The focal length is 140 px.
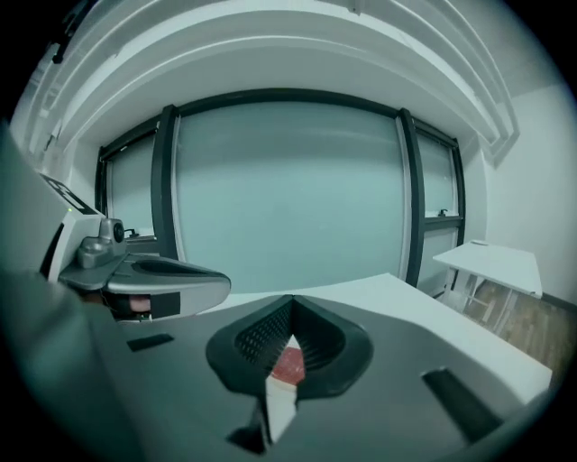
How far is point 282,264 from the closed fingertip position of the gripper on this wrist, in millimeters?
689

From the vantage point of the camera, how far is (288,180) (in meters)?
0.718

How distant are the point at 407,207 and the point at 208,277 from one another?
117.1cm

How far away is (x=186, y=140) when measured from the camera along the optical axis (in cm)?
61.9

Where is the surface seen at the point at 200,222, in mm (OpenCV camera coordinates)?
(-518, -40, 698)

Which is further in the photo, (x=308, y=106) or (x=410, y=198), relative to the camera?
(x=410, y=198)

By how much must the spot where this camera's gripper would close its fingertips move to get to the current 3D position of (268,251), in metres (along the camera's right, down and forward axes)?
(-0.121, 0.071, 0.652)

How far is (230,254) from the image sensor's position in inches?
29.07

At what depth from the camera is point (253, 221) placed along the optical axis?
2.391 ft

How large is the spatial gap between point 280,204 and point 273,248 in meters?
0.250

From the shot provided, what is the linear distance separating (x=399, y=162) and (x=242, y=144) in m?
1.064

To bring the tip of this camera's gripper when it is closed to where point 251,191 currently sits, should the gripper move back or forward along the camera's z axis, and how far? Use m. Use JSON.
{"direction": "forward", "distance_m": 0.601}

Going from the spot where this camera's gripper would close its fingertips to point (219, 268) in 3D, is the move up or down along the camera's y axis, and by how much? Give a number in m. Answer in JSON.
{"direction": "down", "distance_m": 0.180}

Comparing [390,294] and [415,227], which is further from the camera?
[415,227]

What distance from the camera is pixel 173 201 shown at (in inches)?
25.48

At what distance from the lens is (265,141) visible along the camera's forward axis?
67.7cm

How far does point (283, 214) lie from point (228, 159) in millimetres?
439

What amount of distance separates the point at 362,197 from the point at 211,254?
97.9 centimetres

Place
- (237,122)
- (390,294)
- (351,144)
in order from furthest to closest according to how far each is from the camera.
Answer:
(351,144)
(237,122)
(390,294)

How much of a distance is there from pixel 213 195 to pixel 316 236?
24.94 inches

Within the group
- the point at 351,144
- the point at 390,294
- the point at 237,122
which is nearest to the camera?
the point at 390,294

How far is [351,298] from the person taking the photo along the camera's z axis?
1.162 feet

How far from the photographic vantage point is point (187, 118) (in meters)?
0.595

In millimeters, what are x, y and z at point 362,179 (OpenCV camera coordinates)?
(446, -312, 760)

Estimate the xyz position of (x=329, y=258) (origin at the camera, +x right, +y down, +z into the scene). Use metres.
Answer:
(0.235, 0.178, 0.802)

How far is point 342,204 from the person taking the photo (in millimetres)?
767
